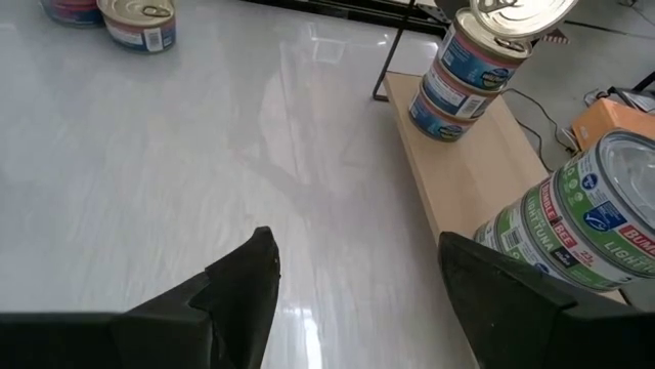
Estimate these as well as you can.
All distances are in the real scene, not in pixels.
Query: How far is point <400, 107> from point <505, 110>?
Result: 18.7 centimeters
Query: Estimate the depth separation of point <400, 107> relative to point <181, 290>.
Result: 36.9 centimeters
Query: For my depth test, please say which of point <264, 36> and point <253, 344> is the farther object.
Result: Point <264, 36>
